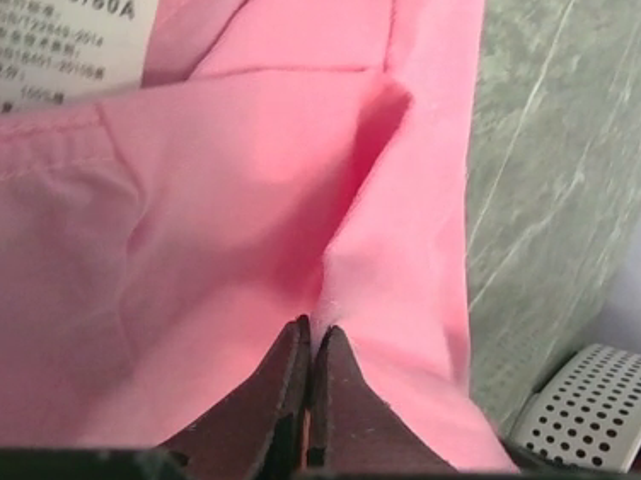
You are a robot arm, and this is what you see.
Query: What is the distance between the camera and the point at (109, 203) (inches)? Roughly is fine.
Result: 5
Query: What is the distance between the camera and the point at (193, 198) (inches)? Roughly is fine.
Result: 5
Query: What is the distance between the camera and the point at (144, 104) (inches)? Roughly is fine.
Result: 5
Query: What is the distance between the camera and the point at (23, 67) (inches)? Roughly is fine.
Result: 4
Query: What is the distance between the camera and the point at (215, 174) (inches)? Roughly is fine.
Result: 6
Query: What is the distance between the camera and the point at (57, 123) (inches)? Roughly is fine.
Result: 4
